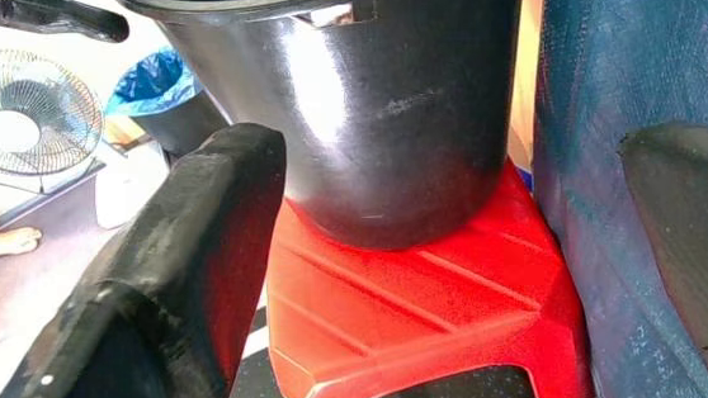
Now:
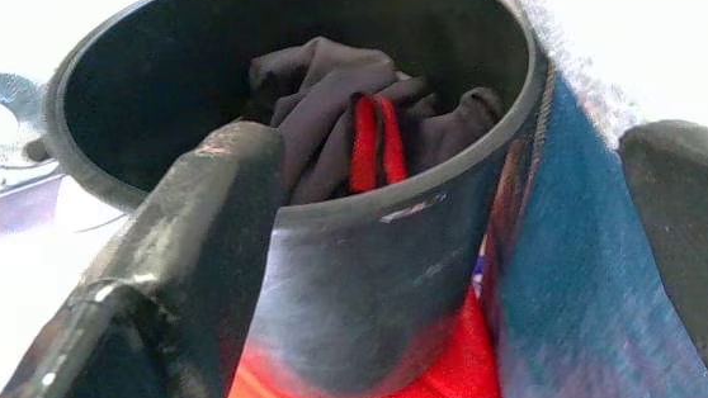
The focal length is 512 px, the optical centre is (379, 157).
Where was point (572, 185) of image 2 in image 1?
[632, 37]
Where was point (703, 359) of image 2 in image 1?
on the gripper
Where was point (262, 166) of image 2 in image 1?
on the gripper
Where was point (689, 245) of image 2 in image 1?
on the gripper
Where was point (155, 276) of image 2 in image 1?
on the gripper
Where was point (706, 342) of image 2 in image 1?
on the gripper
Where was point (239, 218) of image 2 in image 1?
on the gripper
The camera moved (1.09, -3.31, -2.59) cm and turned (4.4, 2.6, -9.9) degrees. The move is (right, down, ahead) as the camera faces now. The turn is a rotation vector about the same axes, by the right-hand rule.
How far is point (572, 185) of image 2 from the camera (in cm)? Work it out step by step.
In image 1: (632, 37)
Lens distortion: small
With the camera's turn undone = (632, 37) rotated by (-4.4, -2.6, 9.9) degrees = (614, 121)
Parallax in y = 121 - 185 = -64 px
Pixels from centre = 121 - 157 = -36 px
Depth = (focal length * move down - pixels from centre * move ahead) / parallax = (512 * (-3.31) - (-36) * (-2.59)) / (-64) = (-1694.72 - 93.24) / (-64) = -1787.96 / (-64) = 27.9 cm
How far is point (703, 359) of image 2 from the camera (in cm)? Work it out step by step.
In image 1: it moves with the camera, so can't triangulate
Depth: about 8.0 cm
